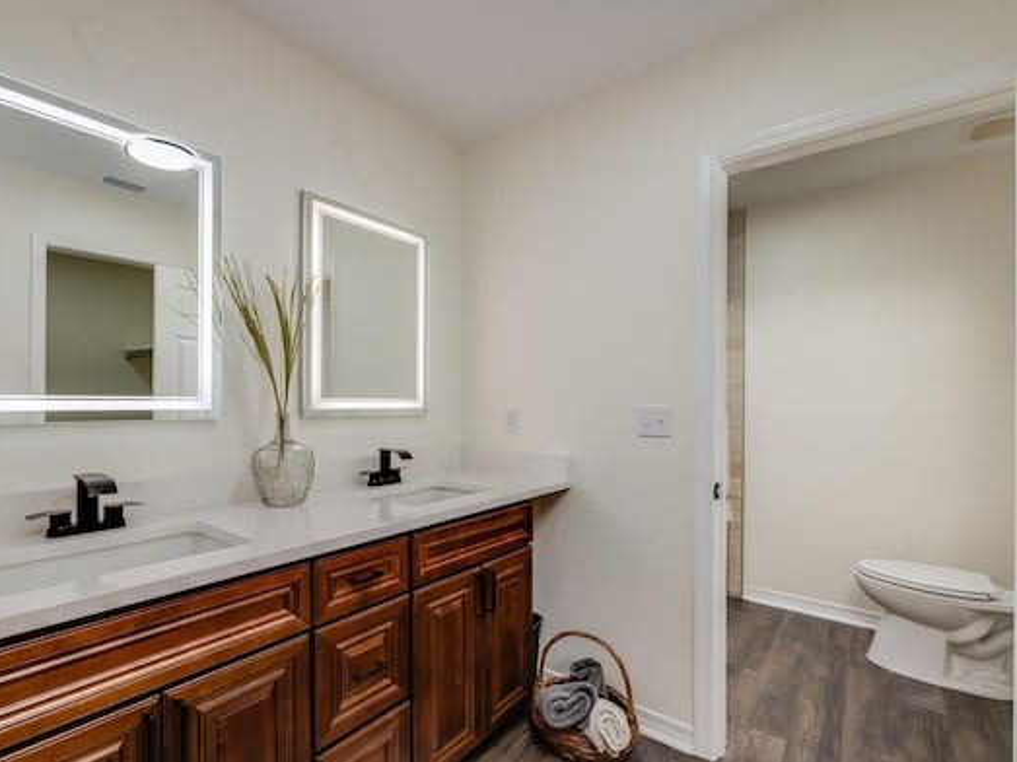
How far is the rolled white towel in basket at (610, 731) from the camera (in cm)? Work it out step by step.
Edges: (618, 706), (597, 751)
Physical size ≈ 16.6 cm
Size in pixels = sqrt((618 - 597)^2 + (751 - 706)^2) = 50 px
Focal length ≈ 520 px
Distance from the camera = focal length * physical size / size in pixels = 520 * 16.6 / 50 = 172.6 cm
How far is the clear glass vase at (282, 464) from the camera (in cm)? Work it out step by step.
Edges: (285, 419), (284, 508)
Physical size ≈ 26.8 cm
Size in pixels = sqrt((285 - 284)^2 + (508 - 419)^2) = 89 px
Distance from the camera = focal length * physical size / size in pixels = 520 * 26.8 / 89 = 156.6 cm
